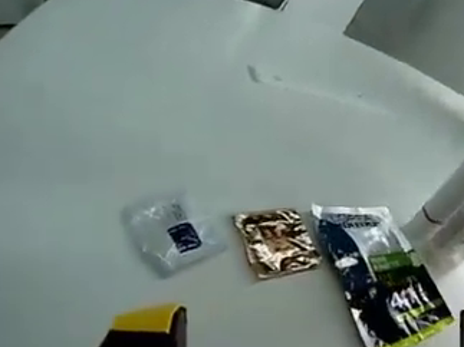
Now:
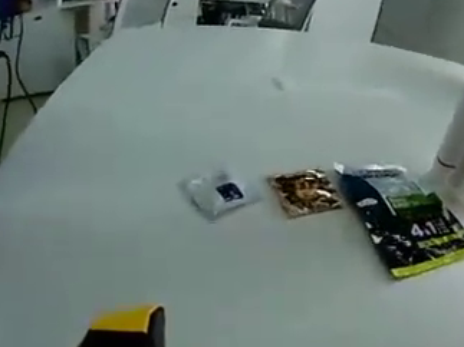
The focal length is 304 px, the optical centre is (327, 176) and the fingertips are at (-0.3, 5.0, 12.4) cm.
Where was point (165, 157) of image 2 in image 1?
[108, 166]
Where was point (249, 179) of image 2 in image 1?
[210, 218]
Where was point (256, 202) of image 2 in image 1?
[217, 254]
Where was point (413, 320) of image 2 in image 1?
out of view
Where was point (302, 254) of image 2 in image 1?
[272, 332]
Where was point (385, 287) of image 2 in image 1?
out of view
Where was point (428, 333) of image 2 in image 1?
out of view
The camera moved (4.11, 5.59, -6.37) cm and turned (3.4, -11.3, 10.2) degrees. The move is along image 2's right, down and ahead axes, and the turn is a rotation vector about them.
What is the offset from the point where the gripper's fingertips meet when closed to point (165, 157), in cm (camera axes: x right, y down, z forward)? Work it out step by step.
Same point in image 1: (108, 166)
Lens distortion: too large to triangulate
Estimated depth ≈ 30.6 cm
Right of the camera ≈ -18.1 cm
Down from the camera ≈ -2.2 cm
Offset = (right, down, depth) − fingertips = (-18.1, -2.2, 30.6) − (-0.3, 5.0, 12.4) = (-17.8, -7.2, 18.2) cm
Between the fingers? no
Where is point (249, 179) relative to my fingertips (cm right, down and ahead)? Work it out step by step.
Same point in image 1: (210, 218)
Lens distortion: small
With the camera's turn undone = (210, 218) rotated by (-3.4, 11.3, -10.2) degrees = (284, 248)
Parallax in y = 248 − 179 = 69 px
Pixels from centre = 248 − 176 = 72 px
Depth = (focal length × move down − pixels from centre × move ahead) ÷ parallax = (304 × 5.59 − 72 × (-6.37)) ÷ 69 = (1699.36 − (-458.64)) ÷ 69 = 2158 ÷ 69 = 31.3 cm
Right of the camera ≈ -8.2 cm
Down from the camera ≈ 0.3 cm
Offset = (right, down, depth) − fingertips = (-8.2, 0.3, 31.3) − (-0.3, 5.0, 12.4) = (-7.9, -4.7, 18.9) cm
Between the fingers? no
